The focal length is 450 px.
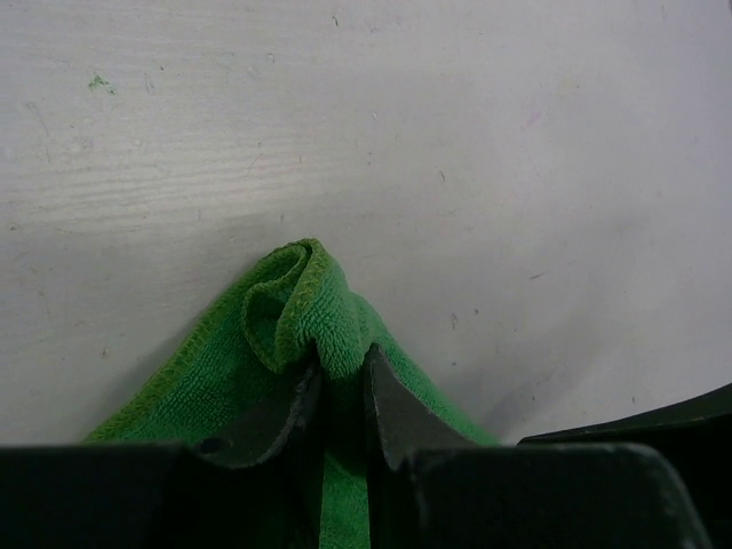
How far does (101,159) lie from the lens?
12.7 cm

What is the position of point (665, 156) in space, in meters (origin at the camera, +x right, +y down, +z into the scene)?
(0.211, -0.088, 0.319)

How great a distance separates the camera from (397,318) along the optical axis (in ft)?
0.618

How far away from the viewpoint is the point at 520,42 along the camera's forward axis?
0.743 ft

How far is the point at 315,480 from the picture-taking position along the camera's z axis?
0.096 metres

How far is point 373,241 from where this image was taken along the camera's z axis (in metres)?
0.180

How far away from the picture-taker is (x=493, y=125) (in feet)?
0.712

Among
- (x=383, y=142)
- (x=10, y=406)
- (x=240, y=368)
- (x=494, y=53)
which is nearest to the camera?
(x=10, y=406)

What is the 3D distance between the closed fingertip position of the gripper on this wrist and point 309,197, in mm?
58

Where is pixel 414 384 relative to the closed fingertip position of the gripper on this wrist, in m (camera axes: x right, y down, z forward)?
(0.025, 0.018, 0.031)

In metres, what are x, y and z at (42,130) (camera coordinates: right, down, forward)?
(-0.089, -0.040, 0.119)

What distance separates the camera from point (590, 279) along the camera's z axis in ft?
0.888

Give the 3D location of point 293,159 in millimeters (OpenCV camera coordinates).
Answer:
(-29, -43, 160)

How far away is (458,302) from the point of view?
208 mm

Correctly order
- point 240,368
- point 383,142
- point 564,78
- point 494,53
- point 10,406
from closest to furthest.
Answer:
point 10,406 → point 240,368 → point 383,142 → point 494,53 → point 564,78

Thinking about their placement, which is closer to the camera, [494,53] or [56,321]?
[56,321]

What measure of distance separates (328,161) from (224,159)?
39 millimetres

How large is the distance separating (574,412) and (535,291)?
0.279 ft

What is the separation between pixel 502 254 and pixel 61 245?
18.3 cm

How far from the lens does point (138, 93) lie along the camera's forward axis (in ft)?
0.431

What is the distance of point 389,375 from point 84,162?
10.4 centimetres

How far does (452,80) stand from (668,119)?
0.709 feet

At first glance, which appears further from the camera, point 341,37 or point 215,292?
point 341,37

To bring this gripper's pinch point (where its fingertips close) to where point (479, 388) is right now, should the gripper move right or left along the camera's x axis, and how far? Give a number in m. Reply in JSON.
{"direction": "right", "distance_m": 0.060}

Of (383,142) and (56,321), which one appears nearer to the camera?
(56,321)

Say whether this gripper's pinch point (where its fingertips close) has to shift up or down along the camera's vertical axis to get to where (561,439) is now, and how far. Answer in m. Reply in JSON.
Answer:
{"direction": "down", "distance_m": 0.040}

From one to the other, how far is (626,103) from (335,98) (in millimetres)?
219
